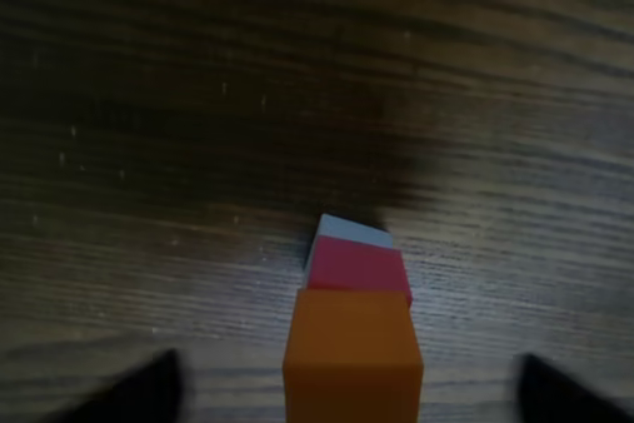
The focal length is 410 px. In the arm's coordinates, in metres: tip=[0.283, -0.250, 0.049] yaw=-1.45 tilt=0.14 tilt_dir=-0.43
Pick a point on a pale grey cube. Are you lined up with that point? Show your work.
Pale grey cube: pixel (353, 232)
Spot straight below the gripper: (344, 376)
Offset right in the image ≈ 0.003 m
Offset up in the image ≈ 0.017 m
Image right, in the arm's axes = (cos(yaw), sin(yaw)) = (cos(-1.45), sin(-1.45)) = (0.121, -0.993)
Image up, in the arm's axes = (-sin(yaw), cos(yaw)) = (0.993, 0.121)
Move = offset right × image right + offset up × image up = 0.003 × (0.121, -0.993) + 0.017 × (0.993, 0.121) = (0.017, -0.001) m
Target = tip + move = (0.283, -0.250) + (0.017, -0.001) = (0.300, -0.251) m
Length of the move = √(0.017² + (-0.001)²) = 0.017 m
Lined up (within 0.02 m)? 0.017 < 0.02, so yes
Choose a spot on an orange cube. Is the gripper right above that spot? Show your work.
Orange cube: pixel (353, 363)
Spot straight below the gripper: (344, 376)
Offset right in the image ≈ 0.001 m
Offset up in the image ≈ 0.017 m
Image right, in the arm's axes = (cos(yaw), sin(yaw)) = (cos(-1.45), sin(-1.45)) = (0.121, -0.993)
Image up, in the arm's axes = (-sin(yaw), cos(yaw)) = (0.993, 0.121)
Move = offset right × image right + offset up × image up = 0.001 × (0.121, -0.993) + 0.017 × (0.993, 0.121) = (0.017, 0.001) m
Target = tip + move = (0.283, -0.250) + (0.017, 0.001) = (0.300, -0.249) m
Length of the move = √(0.017² + 0.001²) = 0.017 m
Lined up (within 0.02 m)? 0.017 < 0.02, so yes
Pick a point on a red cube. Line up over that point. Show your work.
Red cube: pixel (359, 267)
Spot straight below the gripper: (344, 376)
Offset right in the image ≈ 0.004 m
Offset up in the image ≈ 0.018 m
Image right, in the arm's axes = (cos(yaw), sin(yaw)) = (cos(-1.45), sin(-1.45)) = (0.121, -0.993)
Image up, in the arm's axes = (-sin(yaw), cos(yaw)) = (0.993, 0.121)
Move = offset right × image right + offset up × image up = 0.004 × (0.121, -0.993) + 0.018 × (0.993, 0.121) = (0.018, -0.002) m
Target = tip + move = (0.283, -0.250) + (0.018, -0.002) = (0.301, -0.252) m
Length of the move = √(0.018² + (-0.002)²) = 0.018 m
Lined up already (within 0.02 m)? 0.018 < 0.02, so yes
